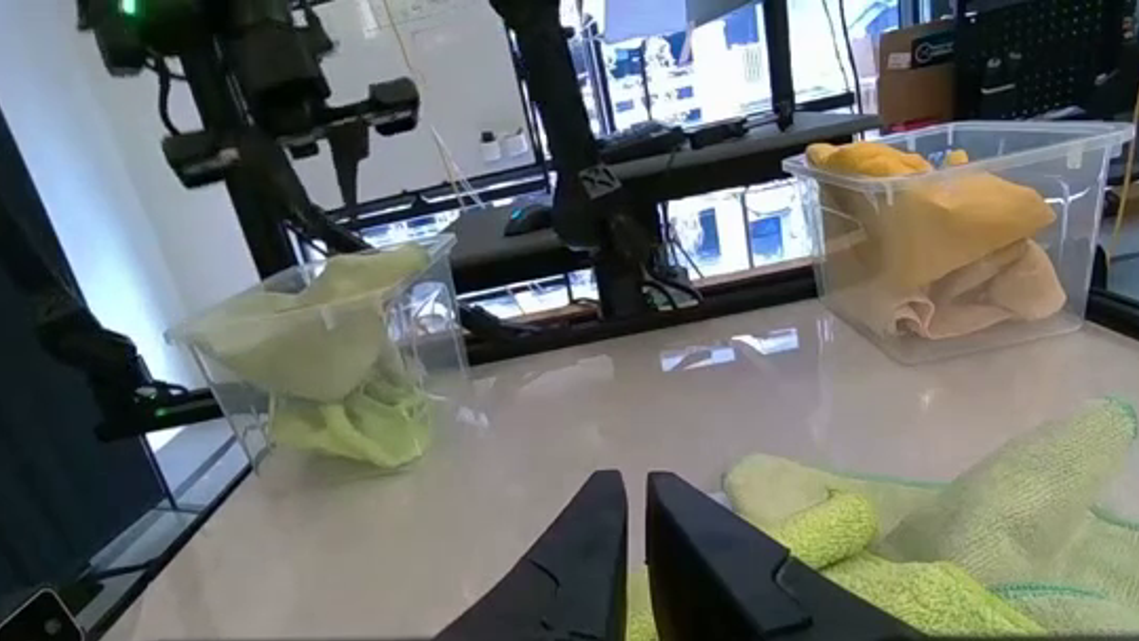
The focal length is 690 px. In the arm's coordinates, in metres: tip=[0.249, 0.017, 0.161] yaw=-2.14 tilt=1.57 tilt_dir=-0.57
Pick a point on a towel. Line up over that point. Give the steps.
Towel: pixel (1099, 572)
Where the gripper would land: below the picture
Gap right in the picture ~ 0.194 m
Gap up in the picture ~ 0.159 m
Picture right, in the arm's axes = (cos(yaw), sin(yaw)) = (cos(-2.14), sin(-2.14)) = (-0.539, -0.842)
Picture up, in the arm's axes = (-sin(yaw), cos(yaw)) = (0.842, -0.539)
Move = gap right * picture right + gap up * picture up = 0.194 * (-0.539, -0.842) + 0.159 * (0.842, -0.539) = (0.029, -0.249) m
Target = tip + move = (0.249, 0.017) + (0.029, -0.249) = (0.278, -0.232) m
Distance to move = sqrt(0.029**2 + (-0.249)**2) = 0.251 m
Lined up already (within 0.02 m)? 0.251 >= 0.02, so no
